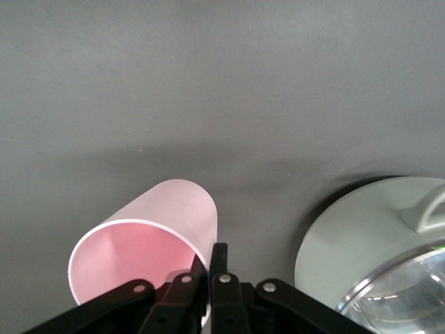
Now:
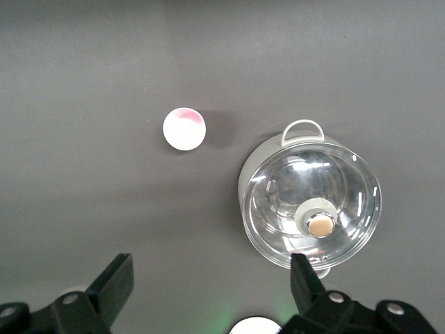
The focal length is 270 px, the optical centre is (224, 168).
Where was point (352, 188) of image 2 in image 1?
out of view
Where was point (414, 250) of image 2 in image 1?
out of view
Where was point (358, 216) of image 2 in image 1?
out of view
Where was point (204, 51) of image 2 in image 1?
[248, 27]
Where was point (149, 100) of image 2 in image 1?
[144, 116]
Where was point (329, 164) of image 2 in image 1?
out of view
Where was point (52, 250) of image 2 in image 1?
out of view
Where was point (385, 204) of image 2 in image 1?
out of view
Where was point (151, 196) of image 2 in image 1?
hidden
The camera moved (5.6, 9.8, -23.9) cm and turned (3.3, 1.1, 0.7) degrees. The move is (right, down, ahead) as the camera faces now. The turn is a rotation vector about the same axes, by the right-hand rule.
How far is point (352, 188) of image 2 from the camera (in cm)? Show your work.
Match in image 1: out of view, so can't triangulate
Depth by eye ≈ 51.1 cm
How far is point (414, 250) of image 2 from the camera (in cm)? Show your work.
Match in image 1: out of view, so can't triangulate
Depth by eye ≈ 63.5 cm
